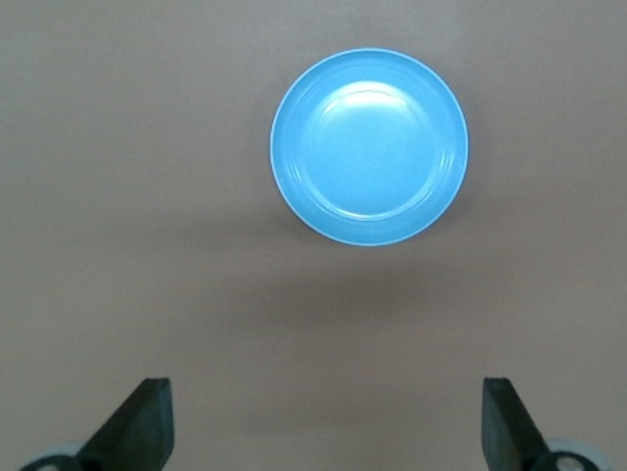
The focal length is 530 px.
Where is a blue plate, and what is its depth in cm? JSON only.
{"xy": [367, 136], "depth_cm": 54.0}
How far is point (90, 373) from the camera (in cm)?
57.7
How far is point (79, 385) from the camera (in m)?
0.579
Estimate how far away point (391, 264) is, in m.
0.570
